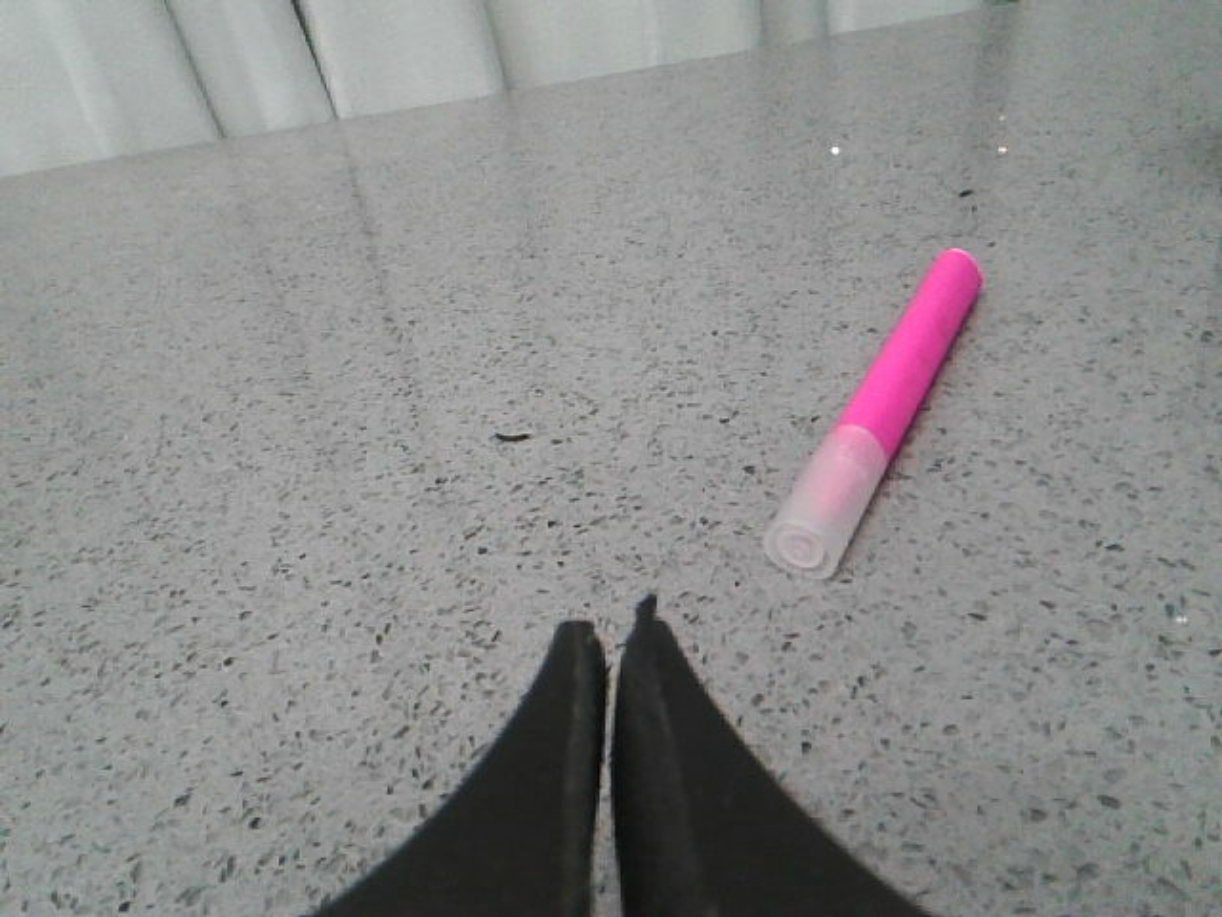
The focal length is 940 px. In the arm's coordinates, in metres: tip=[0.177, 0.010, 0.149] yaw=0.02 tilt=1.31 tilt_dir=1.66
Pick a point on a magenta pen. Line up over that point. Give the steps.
Magenta pen: at (812, 530)
Where the gripper would land: (675, 892)
Error right in the image ≈ 0.034 m
Error up in the image ≈ 0.075 m
Image right, in the arm's axes = (cos(yaw), sin(yaw)) = (cos(0.02), sin(0.02)) = (1.000, 0.020)
Image up, in the arm's axes = (-sin(yaw), cos(yaw)) = (-0.020, 1.000)
Move = error right · image right + error up · image up = 0.034 · (1.000, 0.020) + 0.075 · (-0.020, 1.000) = (0.033, 0.076) m
Goal = tip + move = (0.177, 0.010) + (0.033, 0.076) = (0.210, 0.086) m
Distance to move = √(0.033² + 0.076²) = 0.083 m
Lined up before moving (within 0.02 m)? 0.083 ≥ 0.02, so no
